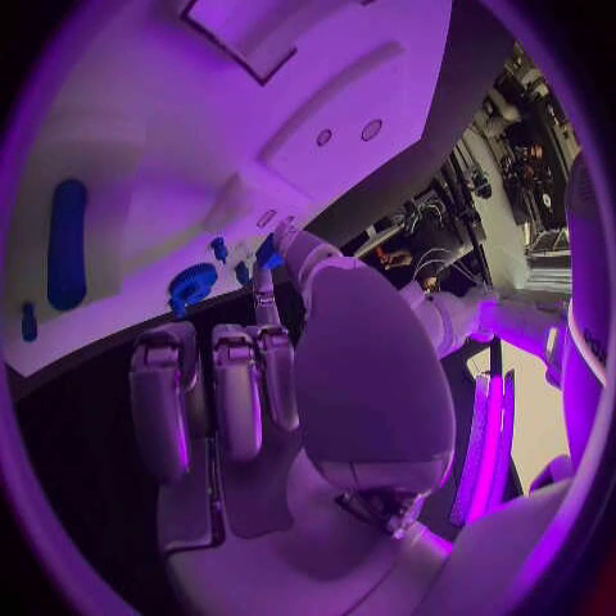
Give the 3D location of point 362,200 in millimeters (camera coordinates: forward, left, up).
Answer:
(295, -114, 165)

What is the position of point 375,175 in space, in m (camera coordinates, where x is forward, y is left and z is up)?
(0.217, -0.109, 0.160)

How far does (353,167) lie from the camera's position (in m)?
0.163

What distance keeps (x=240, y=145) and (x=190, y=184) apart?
0.122 feet

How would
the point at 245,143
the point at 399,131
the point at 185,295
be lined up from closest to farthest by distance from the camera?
the point at 245,143 → the point at 399,131 → the point at 185,295

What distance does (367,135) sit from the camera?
4.64 inches

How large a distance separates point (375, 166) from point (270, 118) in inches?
6.62

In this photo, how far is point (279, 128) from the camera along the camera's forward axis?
87mm

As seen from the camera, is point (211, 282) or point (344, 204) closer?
point (211, 282)

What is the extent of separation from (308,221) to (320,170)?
0.106 meters

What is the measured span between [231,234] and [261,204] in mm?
41

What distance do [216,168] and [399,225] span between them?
1.597 meters

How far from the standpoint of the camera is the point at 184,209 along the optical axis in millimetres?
98

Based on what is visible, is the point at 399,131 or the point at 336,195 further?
the point at 336,195

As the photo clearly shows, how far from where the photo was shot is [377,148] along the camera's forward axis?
5.71 inches

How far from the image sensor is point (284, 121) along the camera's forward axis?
83 millimetres

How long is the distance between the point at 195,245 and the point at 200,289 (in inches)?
2.24

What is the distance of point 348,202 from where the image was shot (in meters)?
0.266

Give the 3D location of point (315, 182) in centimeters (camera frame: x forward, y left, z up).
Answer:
(15.7, -1.2, 10.1)

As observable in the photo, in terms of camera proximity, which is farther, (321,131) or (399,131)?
(399,131)

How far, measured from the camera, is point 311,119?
8.3 cm

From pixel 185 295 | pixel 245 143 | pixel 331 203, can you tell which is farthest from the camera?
pixel 331 203

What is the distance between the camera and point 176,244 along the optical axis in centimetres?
12.1
